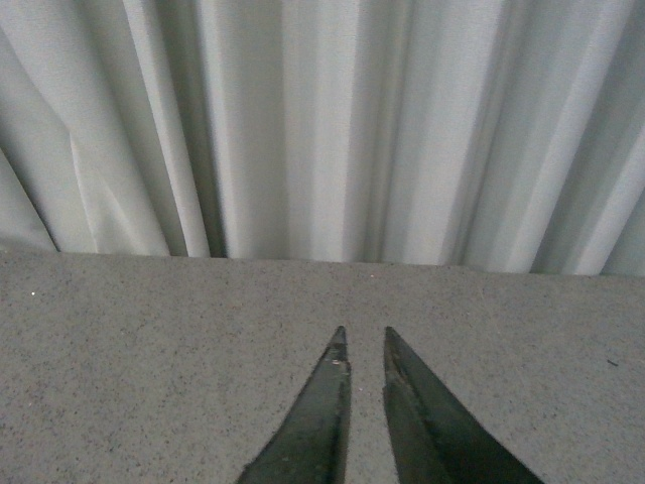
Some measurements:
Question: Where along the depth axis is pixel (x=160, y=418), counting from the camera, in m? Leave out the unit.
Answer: 0.343

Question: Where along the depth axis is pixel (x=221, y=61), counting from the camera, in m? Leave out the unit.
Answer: 0.409

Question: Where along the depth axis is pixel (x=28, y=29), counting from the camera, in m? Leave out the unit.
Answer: 0.369

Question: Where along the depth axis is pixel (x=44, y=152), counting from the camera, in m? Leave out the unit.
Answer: 0.486

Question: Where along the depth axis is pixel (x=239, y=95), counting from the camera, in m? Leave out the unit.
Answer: 0.440

